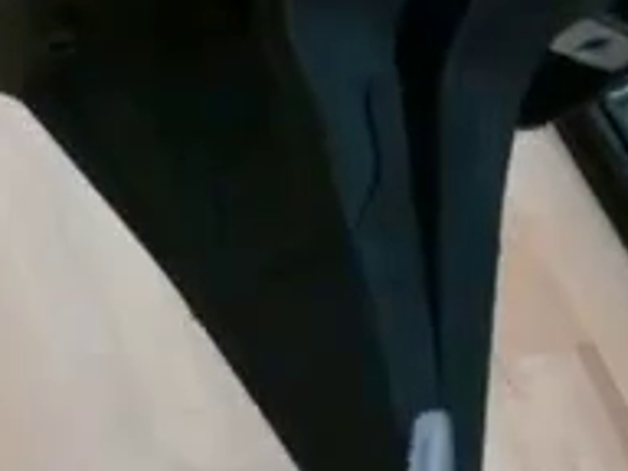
The distance between the camera and the point at (498, 47) comes out to 13 centimeters.
Looking through the camera, the point at (1, 181) is about 32 centimeters away.
The depth of the point at (191, 27) is 12 centimeters.
Of the point at (623, 384) and the point at (269, 129), the one nearer the lens is the point at (269, 129).
Measured from the camera, the point at (600, 403) is 40 centimeters away.
The point at (188, 381) lies at roughly 31 centimeters from the camera.
